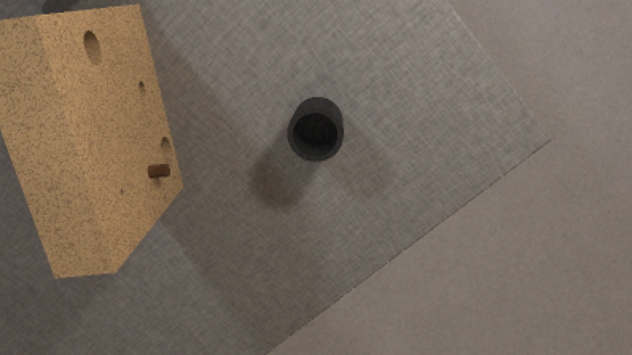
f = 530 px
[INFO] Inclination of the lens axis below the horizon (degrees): 70
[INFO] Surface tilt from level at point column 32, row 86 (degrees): 0
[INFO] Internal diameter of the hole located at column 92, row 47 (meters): 0.022
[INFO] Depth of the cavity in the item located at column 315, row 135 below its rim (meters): 0.041
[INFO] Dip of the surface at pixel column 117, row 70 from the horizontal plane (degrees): 90
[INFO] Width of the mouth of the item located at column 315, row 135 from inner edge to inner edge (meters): 0.037
